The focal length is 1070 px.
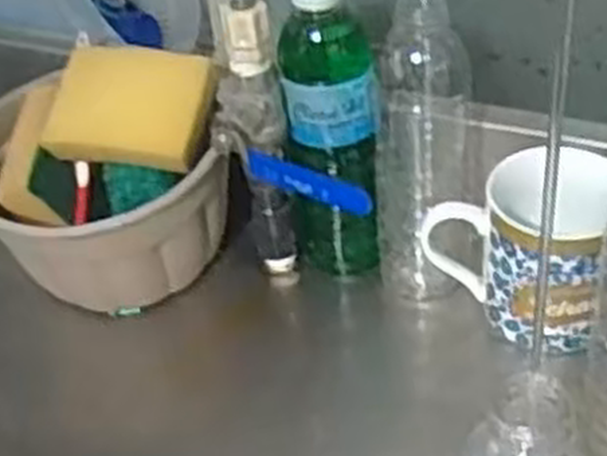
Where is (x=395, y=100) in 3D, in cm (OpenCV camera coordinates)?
(5.6, -7.8, 65.3)

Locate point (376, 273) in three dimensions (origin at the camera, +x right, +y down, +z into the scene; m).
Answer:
(0.051, 0.032, 0.746)

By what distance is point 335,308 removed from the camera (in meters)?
0.777

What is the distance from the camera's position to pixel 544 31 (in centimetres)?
74.9

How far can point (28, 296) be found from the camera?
2.434ft

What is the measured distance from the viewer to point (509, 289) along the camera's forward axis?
2.138ft

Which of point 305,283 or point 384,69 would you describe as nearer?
point 384,69

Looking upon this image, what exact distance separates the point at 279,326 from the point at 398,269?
113 mm

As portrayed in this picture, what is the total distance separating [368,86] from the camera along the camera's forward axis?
2.152 ft

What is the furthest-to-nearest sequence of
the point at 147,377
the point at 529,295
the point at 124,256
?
the point at 147,377, the point at 124,256, the point at 529,295

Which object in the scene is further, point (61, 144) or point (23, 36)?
point (23, 36)

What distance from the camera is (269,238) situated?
73.2 cm

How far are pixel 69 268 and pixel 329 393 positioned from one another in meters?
0.214

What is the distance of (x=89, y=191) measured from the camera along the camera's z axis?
739mm

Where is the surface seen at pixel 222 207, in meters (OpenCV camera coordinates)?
(-0.055, -0.014, 0.739)

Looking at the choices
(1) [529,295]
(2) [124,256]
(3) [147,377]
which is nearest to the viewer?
(1) [529,295]

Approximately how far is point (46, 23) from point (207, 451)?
34.2 cm

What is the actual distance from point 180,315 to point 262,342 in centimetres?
6.3

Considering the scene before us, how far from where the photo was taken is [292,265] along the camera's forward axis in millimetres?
753

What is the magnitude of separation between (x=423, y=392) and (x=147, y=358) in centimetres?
19.9

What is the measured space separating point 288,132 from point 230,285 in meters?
0.145

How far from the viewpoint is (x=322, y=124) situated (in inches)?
26.73

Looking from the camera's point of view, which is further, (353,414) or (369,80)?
(353,414)
